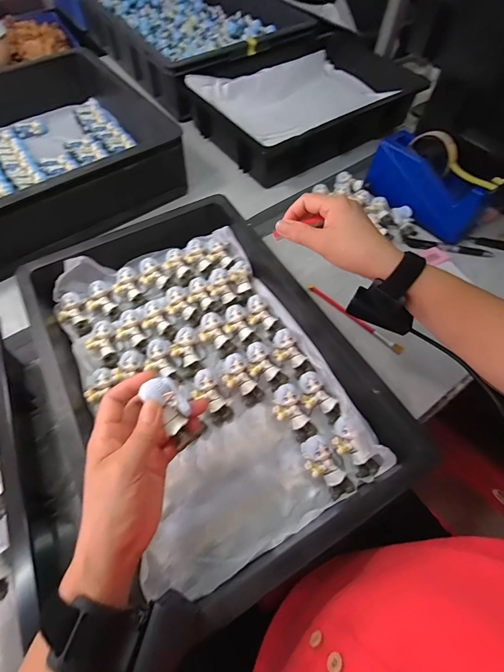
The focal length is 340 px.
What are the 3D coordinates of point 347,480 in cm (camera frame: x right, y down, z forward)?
(10.0, 15.1, 37.4)

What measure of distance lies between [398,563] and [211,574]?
0.167 metres

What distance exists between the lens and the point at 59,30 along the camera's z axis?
1656mm

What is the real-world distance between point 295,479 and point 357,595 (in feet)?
0.374

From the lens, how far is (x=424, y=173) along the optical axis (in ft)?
1.797

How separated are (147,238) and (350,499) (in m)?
0.427

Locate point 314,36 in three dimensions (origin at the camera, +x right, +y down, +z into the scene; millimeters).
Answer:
(145, -701, 771)

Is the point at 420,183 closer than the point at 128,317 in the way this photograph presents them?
No

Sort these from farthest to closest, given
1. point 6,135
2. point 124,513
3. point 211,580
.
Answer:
point 6,135, point 211,580, point 124,513

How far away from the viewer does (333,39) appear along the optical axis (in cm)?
76.5

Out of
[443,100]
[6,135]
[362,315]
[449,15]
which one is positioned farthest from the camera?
[6,135]

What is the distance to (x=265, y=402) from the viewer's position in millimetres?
418

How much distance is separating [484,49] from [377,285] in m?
0.404

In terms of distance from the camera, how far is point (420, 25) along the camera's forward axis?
528mm

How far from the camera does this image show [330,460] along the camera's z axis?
1.225 feet

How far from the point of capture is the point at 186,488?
1.222 ft

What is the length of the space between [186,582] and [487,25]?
0.745m

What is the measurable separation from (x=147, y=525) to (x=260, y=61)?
91.3 centimetres

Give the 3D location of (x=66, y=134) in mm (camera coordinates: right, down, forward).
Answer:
(-395, -430, 687)

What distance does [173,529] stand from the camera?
0.354 metres

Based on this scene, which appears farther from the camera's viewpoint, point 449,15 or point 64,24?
point 64,24

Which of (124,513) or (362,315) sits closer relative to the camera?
(124,513)

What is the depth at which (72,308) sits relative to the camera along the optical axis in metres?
0.448
